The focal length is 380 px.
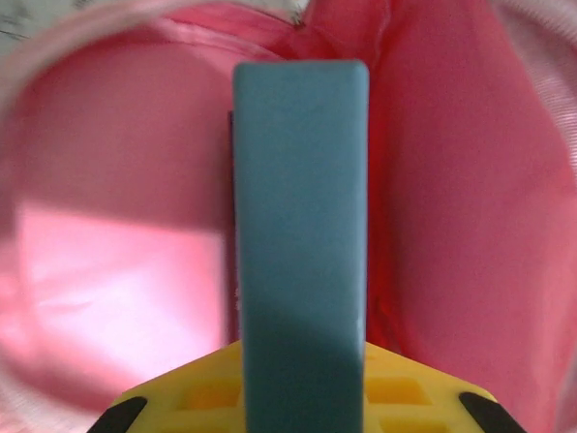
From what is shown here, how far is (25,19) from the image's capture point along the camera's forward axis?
7.66 inches

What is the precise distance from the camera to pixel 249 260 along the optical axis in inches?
1.99

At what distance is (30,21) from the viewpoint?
0.644 ft

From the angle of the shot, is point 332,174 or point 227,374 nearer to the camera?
point 332,174

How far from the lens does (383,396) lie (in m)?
0.070

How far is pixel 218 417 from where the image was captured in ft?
0.193

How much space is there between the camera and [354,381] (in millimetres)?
51

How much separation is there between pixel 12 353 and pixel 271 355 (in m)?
0.178

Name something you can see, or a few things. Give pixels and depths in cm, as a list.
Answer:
- flat teal-blue slab (300, 204): 5.0 cm

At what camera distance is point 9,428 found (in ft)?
0.555

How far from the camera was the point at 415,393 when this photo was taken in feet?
0.218

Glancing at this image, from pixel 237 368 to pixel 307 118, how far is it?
0.050 meters

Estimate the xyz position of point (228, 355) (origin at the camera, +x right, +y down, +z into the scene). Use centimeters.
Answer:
(-1.2, 2.9, 7.9)

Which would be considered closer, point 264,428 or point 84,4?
point 264,428

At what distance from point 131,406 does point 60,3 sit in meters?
0.235

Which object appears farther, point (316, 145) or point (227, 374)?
point (227, 374)

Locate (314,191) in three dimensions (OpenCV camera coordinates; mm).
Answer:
(3, -3, 50)
